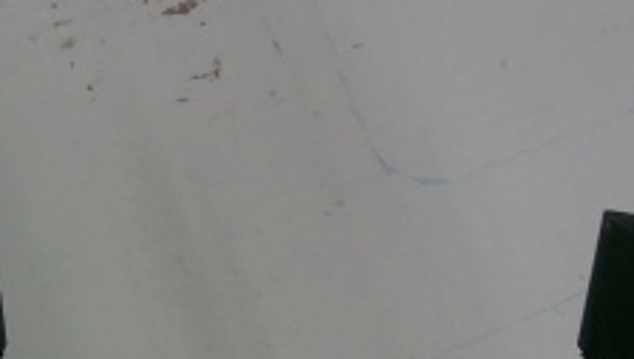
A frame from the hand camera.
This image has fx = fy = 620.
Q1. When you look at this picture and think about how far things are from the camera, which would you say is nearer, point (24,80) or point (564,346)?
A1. Point (24,80)

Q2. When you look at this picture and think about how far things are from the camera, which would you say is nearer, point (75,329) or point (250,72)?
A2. Point (75,329)

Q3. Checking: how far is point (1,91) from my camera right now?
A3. Approximately 255 mm

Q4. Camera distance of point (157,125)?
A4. Approximately 271 mm

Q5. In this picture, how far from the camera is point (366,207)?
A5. Approximately 290 mm

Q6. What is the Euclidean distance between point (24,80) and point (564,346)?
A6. Approximately 277 mm

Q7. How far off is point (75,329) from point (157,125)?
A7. Approximately 96 mm

